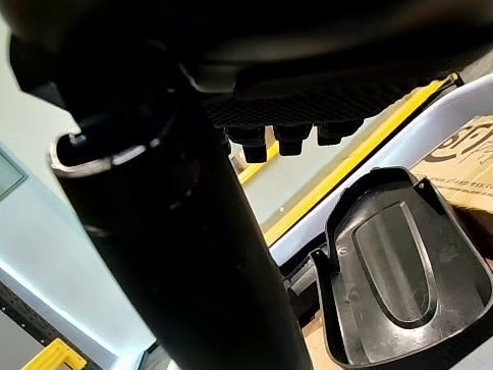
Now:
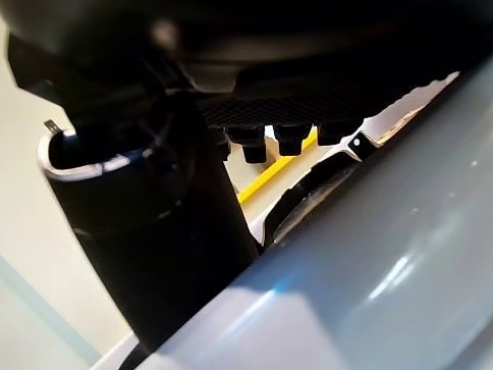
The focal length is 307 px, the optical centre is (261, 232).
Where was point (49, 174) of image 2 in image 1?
on the gripper
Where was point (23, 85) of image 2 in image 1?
on the gripper
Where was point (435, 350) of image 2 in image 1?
out of view
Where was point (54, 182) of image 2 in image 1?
on the gripper
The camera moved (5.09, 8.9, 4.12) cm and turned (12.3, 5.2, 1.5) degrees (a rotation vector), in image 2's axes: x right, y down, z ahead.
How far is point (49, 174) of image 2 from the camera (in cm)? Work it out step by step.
Same point in image 1: it moves with the camera, so can't triangulate
Estimated depth ≈ 6.2 cm
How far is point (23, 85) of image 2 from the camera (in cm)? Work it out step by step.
Same point in image 1: it moves with the camera, so can't triangulate
Estimated depth ≈ 6.2 cm
